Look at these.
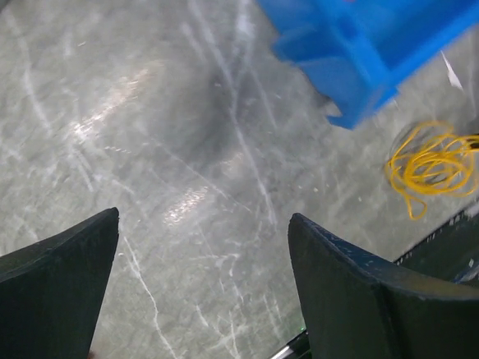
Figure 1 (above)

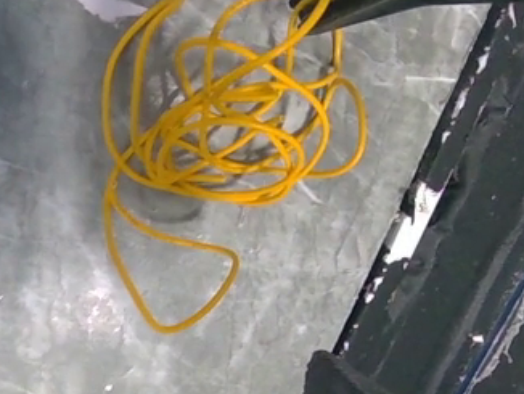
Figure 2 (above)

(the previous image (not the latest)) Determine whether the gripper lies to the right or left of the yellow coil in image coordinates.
left

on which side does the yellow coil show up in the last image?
left

